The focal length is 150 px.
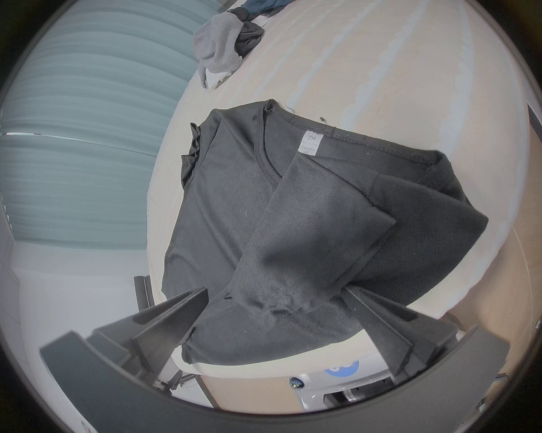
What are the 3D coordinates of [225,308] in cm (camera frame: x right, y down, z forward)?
(-5.9, 12.2, 17.1)

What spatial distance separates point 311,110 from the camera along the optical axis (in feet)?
0.410

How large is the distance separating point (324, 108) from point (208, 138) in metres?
0.223

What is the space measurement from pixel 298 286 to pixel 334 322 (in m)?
0.042

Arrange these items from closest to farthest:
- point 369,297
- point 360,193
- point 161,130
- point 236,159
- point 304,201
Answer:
point 369,297
point 360,193
point 304,201
point 236,159
point 161,130

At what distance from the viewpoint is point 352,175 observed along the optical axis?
0.095 meters

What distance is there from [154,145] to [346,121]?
1.692 meters

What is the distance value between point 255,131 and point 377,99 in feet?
0.449

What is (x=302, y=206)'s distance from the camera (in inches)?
4.39

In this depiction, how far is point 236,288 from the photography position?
5.28 inches

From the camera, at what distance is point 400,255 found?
6.9 centimetres

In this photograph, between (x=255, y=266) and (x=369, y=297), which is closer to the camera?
(x=369, y=297)

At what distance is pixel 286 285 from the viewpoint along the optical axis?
107 mm

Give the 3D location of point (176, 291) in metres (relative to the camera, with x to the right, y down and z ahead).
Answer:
(-0.254, 0.201, 0.325)

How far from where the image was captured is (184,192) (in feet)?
0.985

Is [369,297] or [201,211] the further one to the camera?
[201,211]

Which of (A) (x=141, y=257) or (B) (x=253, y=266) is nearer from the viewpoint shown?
(B) (x=253, y=266)

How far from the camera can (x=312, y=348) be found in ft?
0.318

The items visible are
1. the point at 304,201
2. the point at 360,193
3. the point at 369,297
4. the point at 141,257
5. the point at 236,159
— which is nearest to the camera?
the point at 369,297

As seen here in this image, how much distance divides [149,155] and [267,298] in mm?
1742

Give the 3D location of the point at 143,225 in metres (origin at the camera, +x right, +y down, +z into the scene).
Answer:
(-1.821, 0.128, 1.683)

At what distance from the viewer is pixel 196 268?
24.1 centimetres

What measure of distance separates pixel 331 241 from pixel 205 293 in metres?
0.094
